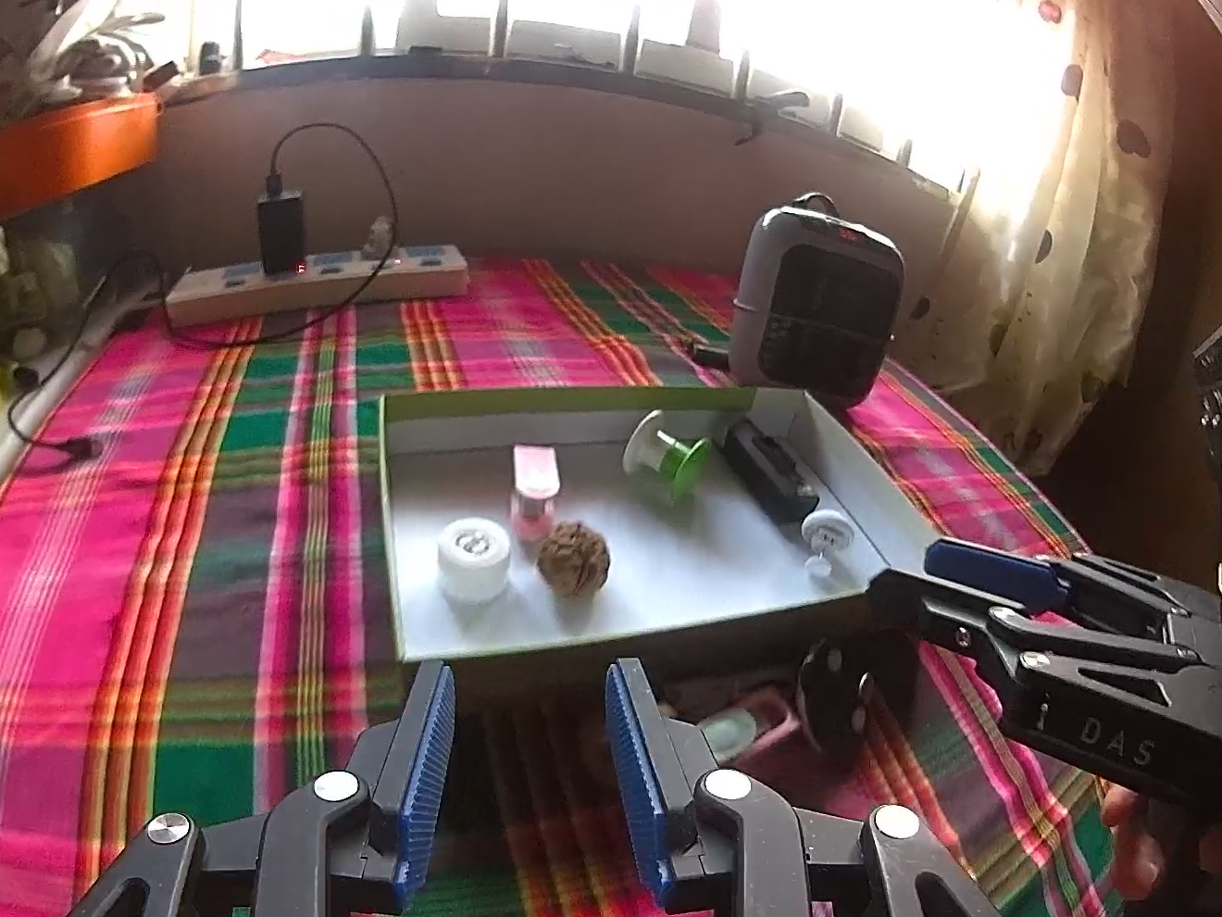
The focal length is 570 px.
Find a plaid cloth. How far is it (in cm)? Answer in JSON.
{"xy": [166, 626], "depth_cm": 18.7}
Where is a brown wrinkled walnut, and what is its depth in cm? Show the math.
Location: (572, 563)
Edge pixels: (573, 521), (573, 596)
Apparent size = 596 - 521 = 75 px
Real size: about 2.8 cm
Depth = focal length * real size / apparent size = 570 * 2.8 / 75 = 21.3 cm
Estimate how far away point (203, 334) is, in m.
0.37
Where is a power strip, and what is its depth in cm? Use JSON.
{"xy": [212, 295], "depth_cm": 37.8}
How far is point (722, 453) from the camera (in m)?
0.30
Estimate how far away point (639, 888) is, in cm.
14.1
